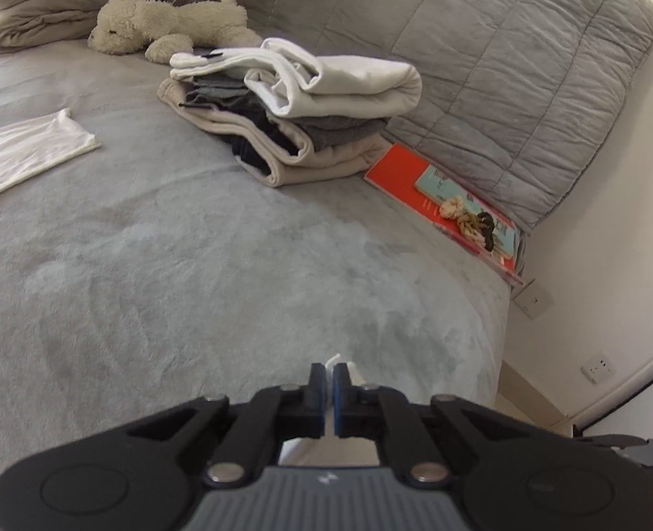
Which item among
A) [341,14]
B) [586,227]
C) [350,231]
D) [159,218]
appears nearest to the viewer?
[159,218]

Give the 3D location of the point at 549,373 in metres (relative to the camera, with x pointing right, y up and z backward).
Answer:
(0.664, -0.308, -0.846)

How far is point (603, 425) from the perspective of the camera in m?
0.74

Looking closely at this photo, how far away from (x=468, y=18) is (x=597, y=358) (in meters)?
0.92

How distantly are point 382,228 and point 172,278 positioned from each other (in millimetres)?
211

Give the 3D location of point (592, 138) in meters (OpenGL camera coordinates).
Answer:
(0.463, 0.231, -0.446)

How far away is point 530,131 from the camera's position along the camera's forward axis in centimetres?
49.0

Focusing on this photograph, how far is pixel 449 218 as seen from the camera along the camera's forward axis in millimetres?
438

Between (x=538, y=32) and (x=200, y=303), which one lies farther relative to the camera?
(x=538, y=32)

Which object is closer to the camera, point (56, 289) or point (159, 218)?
point (56, 289)

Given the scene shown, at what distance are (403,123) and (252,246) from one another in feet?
1.35

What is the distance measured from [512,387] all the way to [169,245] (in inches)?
41.43

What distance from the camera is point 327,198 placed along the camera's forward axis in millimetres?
336

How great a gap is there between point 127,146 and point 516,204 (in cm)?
55.9

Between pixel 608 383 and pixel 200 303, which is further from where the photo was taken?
pixel 608 383

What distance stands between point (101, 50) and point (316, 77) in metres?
0.44

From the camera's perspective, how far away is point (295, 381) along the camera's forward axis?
0.18m

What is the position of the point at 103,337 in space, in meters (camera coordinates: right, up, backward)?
(-0.111, -0.034, -0.145)

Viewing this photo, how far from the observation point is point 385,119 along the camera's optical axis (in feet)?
1.30

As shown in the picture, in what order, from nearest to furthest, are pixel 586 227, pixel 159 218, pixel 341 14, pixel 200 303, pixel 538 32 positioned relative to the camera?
pixel 200 303, pixel 159 218, pixel 538 32, pixel 341 14, pixel 586 227

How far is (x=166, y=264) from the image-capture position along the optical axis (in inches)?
7.72

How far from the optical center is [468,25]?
47.3cm

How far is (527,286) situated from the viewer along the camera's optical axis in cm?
79.3
